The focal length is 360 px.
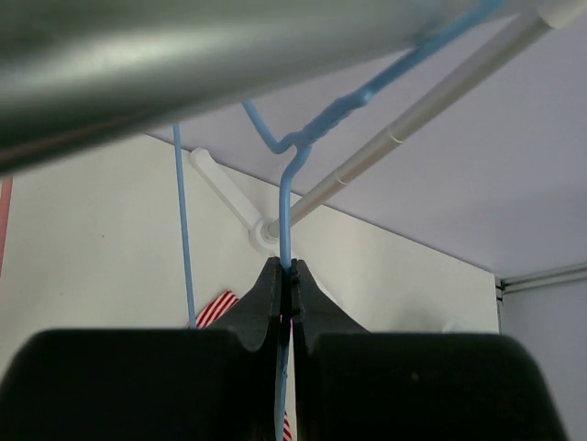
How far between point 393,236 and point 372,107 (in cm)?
37.2

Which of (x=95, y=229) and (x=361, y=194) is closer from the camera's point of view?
(x=95, y=229)

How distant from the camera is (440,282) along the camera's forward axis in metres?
0.788

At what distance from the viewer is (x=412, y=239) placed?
0.789 m

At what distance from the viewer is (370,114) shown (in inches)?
18.72

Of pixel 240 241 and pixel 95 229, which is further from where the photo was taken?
pixel 240 241

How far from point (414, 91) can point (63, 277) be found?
511 mm

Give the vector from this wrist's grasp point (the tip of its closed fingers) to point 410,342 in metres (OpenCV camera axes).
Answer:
(0.013, -0.008, -0.116)

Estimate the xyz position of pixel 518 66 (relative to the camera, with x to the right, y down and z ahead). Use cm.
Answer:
(24.0, -16.9, 37.9)

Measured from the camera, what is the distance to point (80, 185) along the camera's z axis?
20.51 inches

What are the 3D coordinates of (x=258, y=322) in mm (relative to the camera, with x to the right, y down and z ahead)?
(-9, 23, 84)

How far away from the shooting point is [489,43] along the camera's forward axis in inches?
9.28

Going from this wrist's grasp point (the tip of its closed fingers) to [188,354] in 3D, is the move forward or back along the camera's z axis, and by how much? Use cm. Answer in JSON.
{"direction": "back", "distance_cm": 11.7}

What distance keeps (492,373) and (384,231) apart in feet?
2.466

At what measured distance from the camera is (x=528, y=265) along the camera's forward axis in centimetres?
81.4

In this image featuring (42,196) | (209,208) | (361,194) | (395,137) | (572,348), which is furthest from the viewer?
(572,348)

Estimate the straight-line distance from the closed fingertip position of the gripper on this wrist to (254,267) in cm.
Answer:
46.0

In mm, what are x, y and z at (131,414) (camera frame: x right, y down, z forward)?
(-14, 16, 29)

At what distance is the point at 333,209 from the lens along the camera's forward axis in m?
0.720

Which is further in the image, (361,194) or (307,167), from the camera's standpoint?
(361,194)

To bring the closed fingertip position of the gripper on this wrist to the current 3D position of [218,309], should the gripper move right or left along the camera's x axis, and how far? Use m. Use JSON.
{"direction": "left", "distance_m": 0.115}

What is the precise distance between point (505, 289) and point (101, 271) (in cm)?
92.0

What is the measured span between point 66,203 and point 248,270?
28.4cm

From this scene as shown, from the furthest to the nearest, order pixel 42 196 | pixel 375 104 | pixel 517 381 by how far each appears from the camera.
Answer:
pixel 42 196
pixel 375 104
pixel 517 381

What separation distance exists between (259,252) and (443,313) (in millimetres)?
432

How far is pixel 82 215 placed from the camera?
20.04 inches

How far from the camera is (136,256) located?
0.523 m
